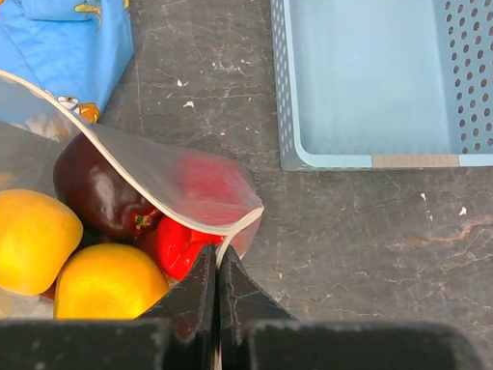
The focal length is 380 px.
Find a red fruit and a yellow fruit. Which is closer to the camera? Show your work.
Red fruit: at (108, 205), depth ≈ 23.8 cm
Yellow fruit: at (22, 235), depth ≈ 21.3 cm
Depths: 21.3 < 23.8
Answer: yellow fruit
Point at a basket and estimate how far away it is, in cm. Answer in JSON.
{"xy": [395, 71], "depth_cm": 41.4}
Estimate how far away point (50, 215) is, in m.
0.224
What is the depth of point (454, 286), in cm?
39.3
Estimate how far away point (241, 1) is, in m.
0.411
